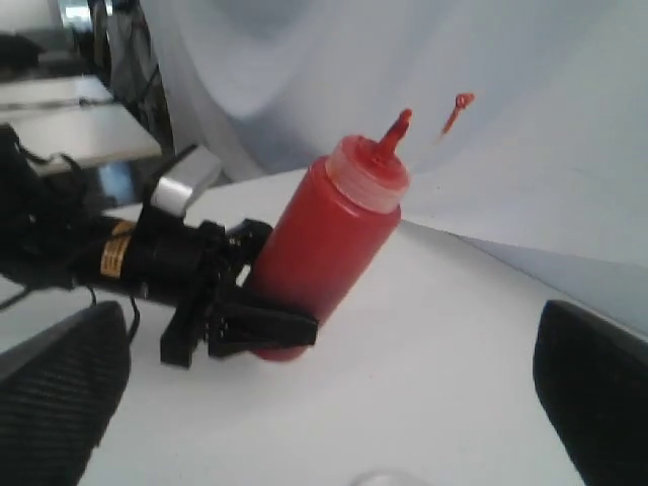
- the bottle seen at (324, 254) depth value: 31.0 cm
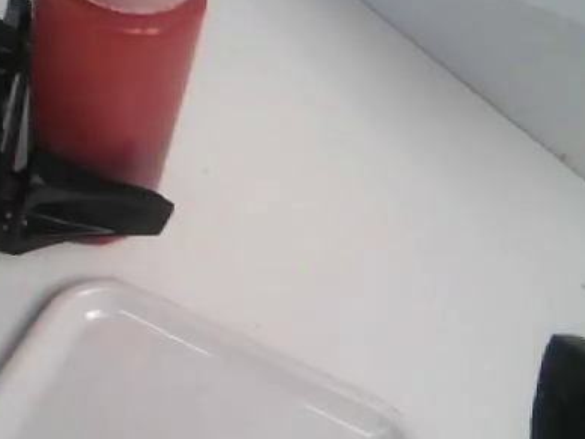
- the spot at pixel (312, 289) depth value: 41.8 cm
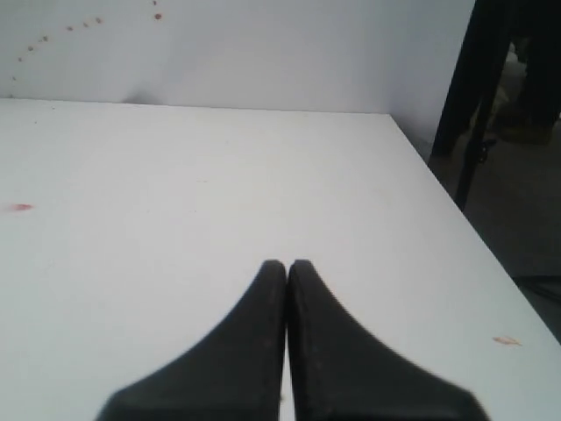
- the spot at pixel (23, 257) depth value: 38.6 cm
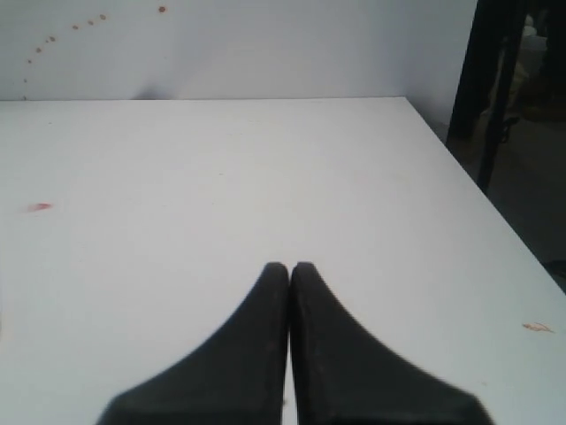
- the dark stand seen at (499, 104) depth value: 78.8 cm
